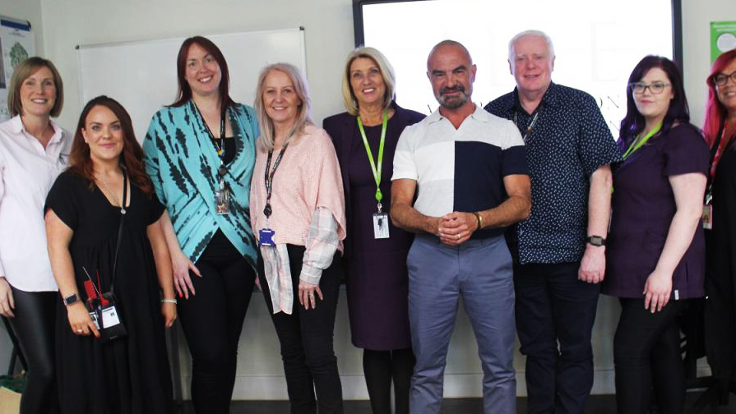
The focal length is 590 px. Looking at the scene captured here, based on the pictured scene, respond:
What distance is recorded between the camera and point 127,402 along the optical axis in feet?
7.26

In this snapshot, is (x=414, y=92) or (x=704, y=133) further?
(x=414, y=92)

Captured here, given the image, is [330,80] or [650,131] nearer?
[650,131]

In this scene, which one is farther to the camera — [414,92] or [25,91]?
[414,92]

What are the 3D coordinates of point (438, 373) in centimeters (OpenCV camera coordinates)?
(27, 64, 226)

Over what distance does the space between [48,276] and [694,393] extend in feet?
10.3

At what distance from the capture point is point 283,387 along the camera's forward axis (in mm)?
3363

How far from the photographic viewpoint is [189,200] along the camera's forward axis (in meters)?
2.37

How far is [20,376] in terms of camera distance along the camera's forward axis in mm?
2777

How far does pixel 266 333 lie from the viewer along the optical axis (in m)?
3.38

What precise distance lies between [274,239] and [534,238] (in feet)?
3.30

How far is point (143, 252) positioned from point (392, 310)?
38.5 inches

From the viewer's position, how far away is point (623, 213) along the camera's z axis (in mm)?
2251

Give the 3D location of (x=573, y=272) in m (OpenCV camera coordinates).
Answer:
(0.82, 0.26, 2.31)

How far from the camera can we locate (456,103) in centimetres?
220

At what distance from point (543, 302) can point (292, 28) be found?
1.89m

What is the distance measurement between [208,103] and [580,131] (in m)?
1.51

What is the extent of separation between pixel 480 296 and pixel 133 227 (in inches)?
51.7

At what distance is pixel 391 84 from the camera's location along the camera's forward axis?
7.75 ft

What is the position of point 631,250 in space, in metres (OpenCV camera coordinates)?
(1.01, 0.17, 2.23)

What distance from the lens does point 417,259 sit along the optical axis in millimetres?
2196
